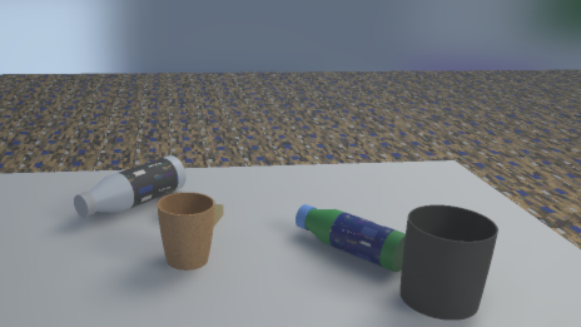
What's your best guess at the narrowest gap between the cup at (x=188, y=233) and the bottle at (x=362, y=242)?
About 0.12 meters.
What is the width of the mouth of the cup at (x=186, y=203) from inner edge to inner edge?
About 0.06 meters.
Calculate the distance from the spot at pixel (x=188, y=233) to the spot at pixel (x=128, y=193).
About 0.17 meters.
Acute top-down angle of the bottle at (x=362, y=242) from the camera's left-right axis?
About 38°.
